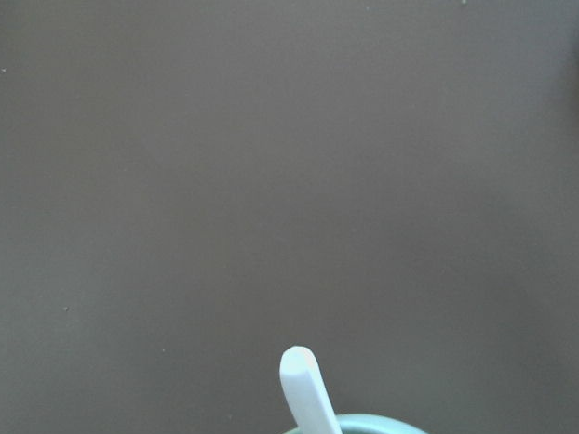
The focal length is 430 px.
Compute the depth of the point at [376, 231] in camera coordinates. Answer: Roughly 23.9 cm.
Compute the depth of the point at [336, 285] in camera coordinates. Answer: Roughly 24.5 cm.
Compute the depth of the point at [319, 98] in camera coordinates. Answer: Roughly 25.7 cm.
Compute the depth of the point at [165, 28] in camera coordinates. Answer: Roughly 30.5 cm.
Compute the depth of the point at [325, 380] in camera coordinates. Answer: Roughly 24.2 cm.
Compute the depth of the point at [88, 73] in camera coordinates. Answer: Roughly 32.9 cm.
